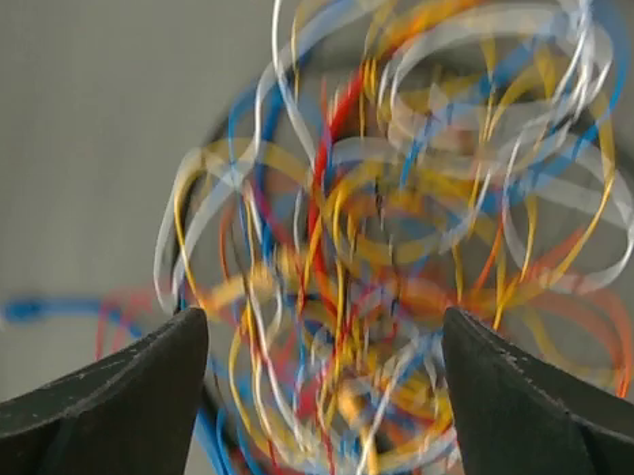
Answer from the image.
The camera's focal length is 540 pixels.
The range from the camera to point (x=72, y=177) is 383 mm.
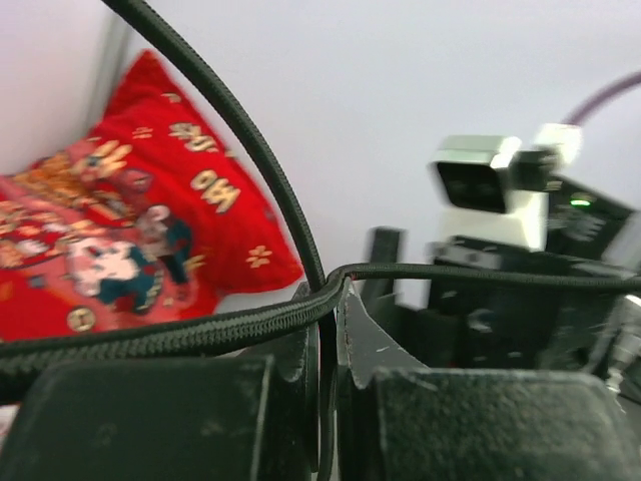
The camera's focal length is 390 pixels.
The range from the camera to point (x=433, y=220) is 753 mm.
